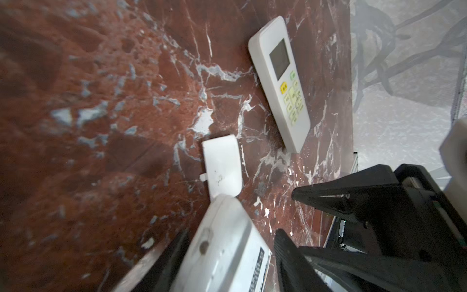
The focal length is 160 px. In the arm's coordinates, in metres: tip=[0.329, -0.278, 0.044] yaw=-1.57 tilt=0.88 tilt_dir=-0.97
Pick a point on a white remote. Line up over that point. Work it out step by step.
White remote: at (270, 49)
Where the gripper would land: (231, 240)
Error right in the image: about 0.062 m
Error up in the image: about 0.130 m
Image right, in the arm's axes = (cos(yaw), sin(yaw)) = (cos(-1.57), sin(-1.57)) = (0.001, -1.000)
Image up, in the arm's axes = (-sin(yaw), cos(yaw)) = (1.000, 0.001)
Move = error right * image right + error up * image up = 0.062 * (0.001, -1.000) + 0.130 * (1.000, 0.001) = (0.130, -0.062) m
New position = tip + move = (0.329, -0.278) + (0.130, -0.062) = (0.459, -0.340) m
Distance to move = sqrt(0.130^2 + (-0.062)^2) = 0.144 m
Lined up before moving (within 0.02 m)? 0.144 >= 0.02, so no
